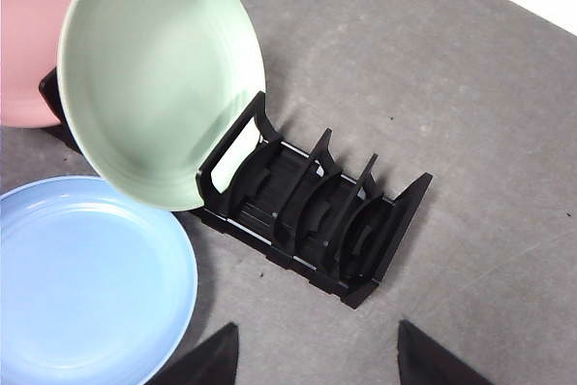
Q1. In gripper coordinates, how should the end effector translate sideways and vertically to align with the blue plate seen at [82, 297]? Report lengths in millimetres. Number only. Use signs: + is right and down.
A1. (-199, 114)

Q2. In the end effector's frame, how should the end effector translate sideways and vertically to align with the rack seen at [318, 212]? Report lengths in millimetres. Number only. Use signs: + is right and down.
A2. (1, 66)

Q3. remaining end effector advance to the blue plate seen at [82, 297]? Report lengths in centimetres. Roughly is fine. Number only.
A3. 22

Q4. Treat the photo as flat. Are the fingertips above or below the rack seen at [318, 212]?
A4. below

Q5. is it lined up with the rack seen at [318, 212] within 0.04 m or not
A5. no

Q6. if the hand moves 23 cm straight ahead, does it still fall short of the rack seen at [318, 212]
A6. yes

